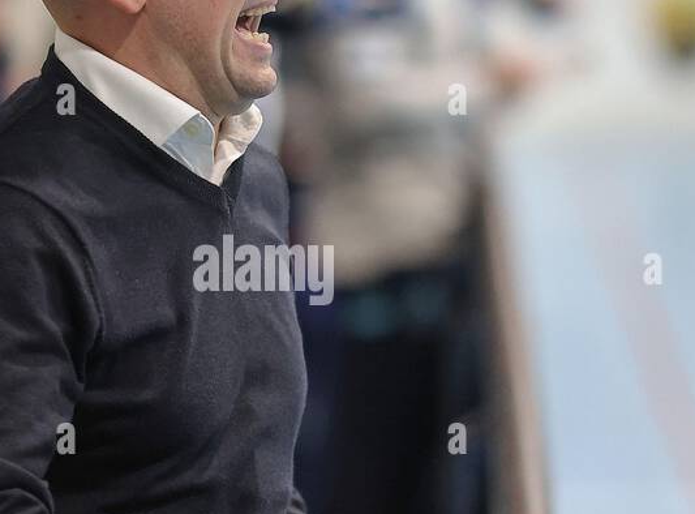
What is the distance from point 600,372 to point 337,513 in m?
8.28

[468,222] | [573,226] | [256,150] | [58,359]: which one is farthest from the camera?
[573,226]

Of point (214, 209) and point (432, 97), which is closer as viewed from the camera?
point (214, 209)

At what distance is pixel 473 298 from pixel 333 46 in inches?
128

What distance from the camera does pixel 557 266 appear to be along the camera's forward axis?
1103 inches

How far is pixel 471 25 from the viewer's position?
1583 cm

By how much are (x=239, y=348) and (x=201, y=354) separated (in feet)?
0.35

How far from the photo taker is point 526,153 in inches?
1499

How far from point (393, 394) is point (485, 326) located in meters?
5.39

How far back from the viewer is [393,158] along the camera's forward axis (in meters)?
14.6

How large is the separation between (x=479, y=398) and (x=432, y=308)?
14.2ft

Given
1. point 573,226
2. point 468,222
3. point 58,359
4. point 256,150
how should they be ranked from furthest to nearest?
point 573,226 > point 468,222 > point 256,150 > point 58,359

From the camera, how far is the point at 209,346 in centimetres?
435

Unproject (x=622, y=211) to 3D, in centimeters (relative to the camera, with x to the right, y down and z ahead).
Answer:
(187, -31, 3180)

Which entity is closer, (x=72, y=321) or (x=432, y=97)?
(x=72, y=321)

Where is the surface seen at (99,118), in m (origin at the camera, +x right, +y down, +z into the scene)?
(-0.23, -0.13, 4.36)

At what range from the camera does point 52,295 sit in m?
4.09

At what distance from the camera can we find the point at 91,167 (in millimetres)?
4268

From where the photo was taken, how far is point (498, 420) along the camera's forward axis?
6858 millimetres

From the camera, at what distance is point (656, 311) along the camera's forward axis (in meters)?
24.9

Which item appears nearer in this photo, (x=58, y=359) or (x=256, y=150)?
(x=58, y=359)

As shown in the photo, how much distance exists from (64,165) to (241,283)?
31cm

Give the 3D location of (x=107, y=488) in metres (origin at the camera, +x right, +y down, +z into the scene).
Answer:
(-0.22, 0.22, 4.34)
